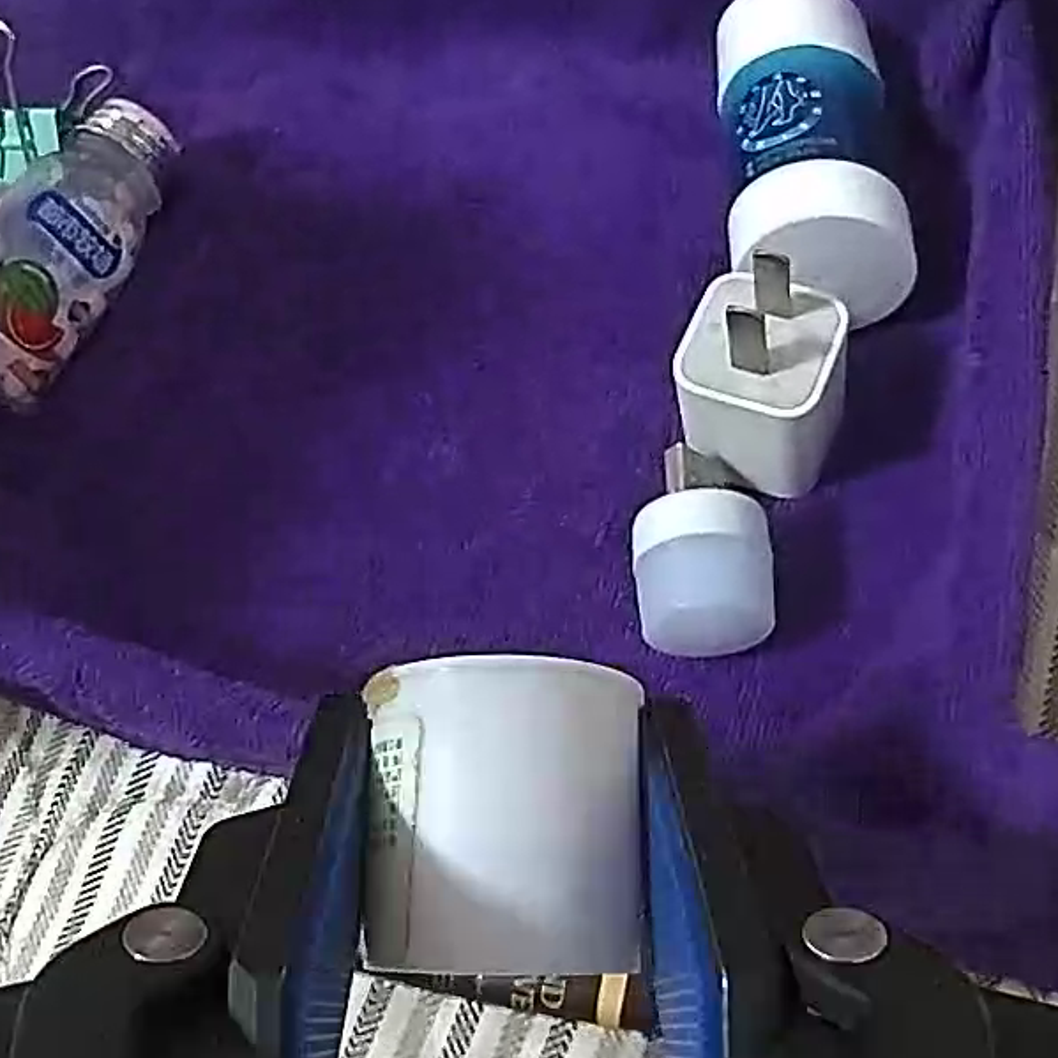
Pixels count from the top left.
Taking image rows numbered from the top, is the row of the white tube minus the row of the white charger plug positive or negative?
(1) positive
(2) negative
(1) positive
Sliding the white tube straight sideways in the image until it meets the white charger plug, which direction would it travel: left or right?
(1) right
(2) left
(1) right
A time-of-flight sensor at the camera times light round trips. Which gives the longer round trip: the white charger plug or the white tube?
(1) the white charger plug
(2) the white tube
(1) the white charger plug
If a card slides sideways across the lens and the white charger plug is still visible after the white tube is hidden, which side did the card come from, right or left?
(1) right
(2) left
(2) left
